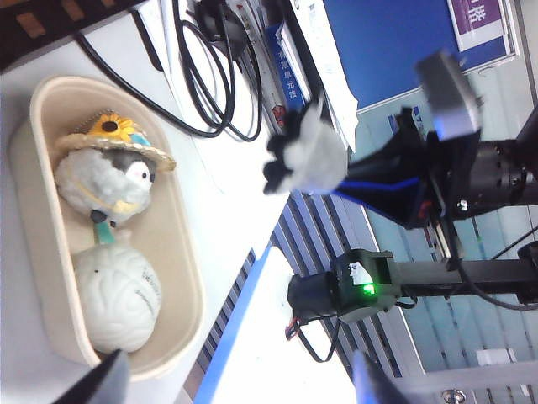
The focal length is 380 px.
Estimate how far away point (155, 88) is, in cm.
39.4
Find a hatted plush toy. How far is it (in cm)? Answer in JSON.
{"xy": [105, 172], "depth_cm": 23.1}
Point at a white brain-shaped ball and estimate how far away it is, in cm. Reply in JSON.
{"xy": [116, 296], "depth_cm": 21.8}
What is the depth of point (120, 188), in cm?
23.7
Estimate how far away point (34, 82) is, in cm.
26.4
